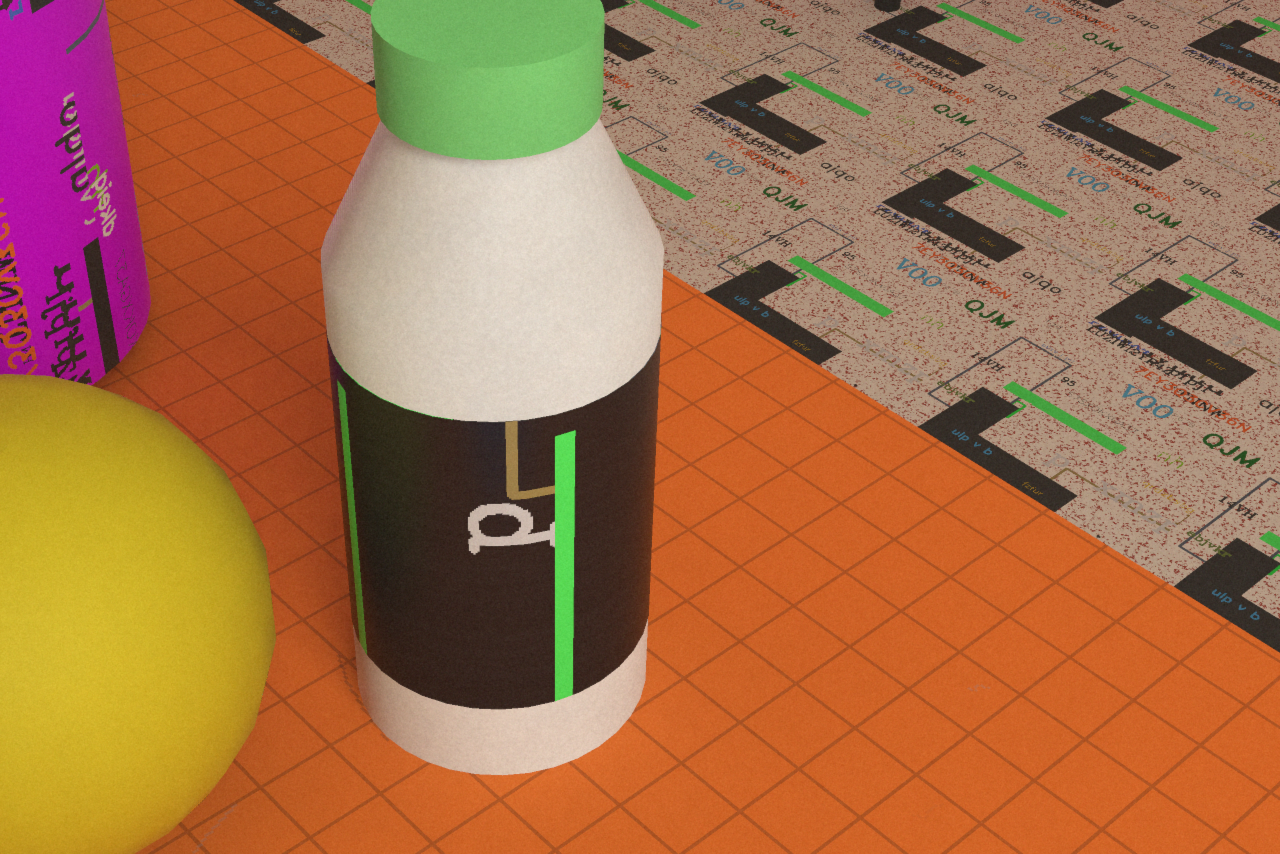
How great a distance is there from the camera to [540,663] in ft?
0.954

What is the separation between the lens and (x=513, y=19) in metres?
0.248

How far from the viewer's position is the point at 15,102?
328 mm

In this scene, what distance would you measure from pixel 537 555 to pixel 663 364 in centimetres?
11.9

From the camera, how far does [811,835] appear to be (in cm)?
29.7

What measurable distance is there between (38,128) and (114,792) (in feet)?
0.432

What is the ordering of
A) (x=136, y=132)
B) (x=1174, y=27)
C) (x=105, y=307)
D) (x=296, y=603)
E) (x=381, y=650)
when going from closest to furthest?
1. (x=381, y=650)
2. (x=296, y=603)
3. (x=105, y=307)
4. (x=136, y=132)
5. (x=1174, y=27)

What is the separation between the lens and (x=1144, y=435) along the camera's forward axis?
59.59 inches

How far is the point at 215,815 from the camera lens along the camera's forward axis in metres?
0.297

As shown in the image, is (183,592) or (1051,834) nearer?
(183,592)

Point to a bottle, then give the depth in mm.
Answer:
(495, 388), 257 mm

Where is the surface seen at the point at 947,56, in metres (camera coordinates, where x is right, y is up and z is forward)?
(0.317, 0.382, 1.999)

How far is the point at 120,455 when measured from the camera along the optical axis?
0.862 ft

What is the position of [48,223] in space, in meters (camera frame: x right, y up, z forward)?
(-0.105, 0.036, 0.345)

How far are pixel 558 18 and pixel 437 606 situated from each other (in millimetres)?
88

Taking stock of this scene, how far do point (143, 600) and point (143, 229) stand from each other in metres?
0.188

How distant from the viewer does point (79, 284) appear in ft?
1.171

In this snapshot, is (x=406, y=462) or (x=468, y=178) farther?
(x=406, y=462)
